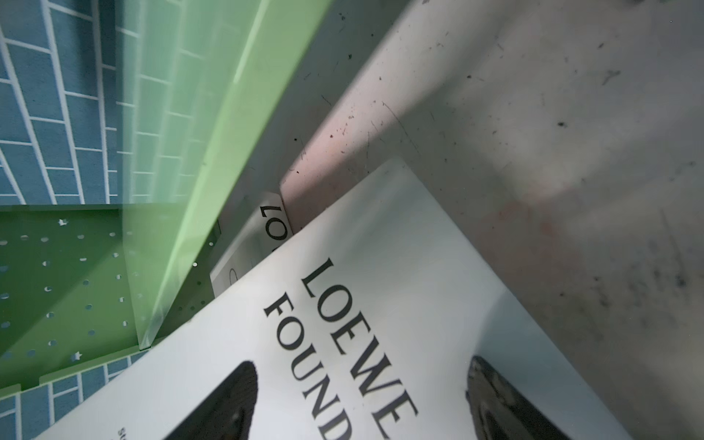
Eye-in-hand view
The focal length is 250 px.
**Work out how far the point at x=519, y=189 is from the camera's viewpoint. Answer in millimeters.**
About 124 millimeters

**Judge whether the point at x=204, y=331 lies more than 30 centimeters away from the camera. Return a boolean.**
False

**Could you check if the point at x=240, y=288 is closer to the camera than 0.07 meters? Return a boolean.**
False

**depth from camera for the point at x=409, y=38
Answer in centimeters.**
About 15.8 centimeters

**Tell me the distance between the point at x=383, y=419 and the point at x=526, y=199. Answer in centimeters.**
About 11.5 centimeters

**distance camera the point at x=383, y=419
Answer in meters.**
About 0.102 meters

